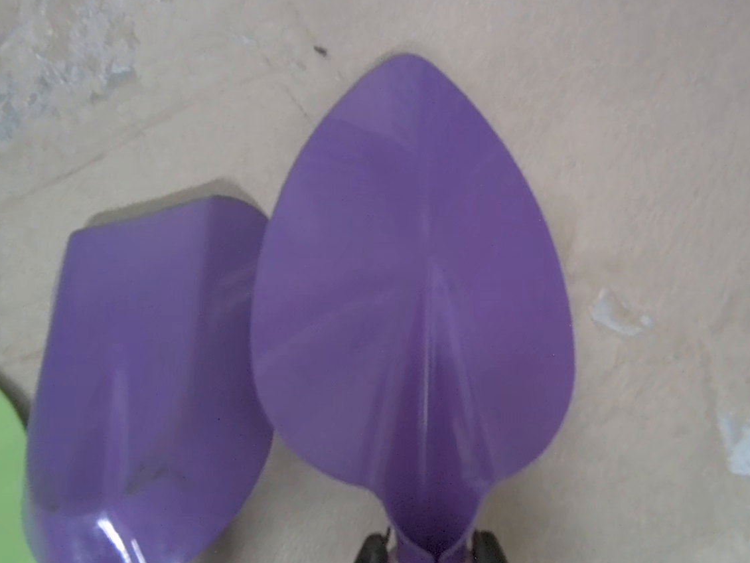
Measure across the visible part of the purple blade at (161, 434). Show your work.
True size ≈ 6.0 cm
Endpoints: (29, 427), (271, 440)
Size in pixels = √((271 − 29)² + (440 − 427)²) = 242 px
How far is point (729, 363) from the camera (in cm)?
10.7
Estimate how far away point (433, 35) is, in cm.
12.7
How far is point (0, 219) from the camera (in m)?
0.14
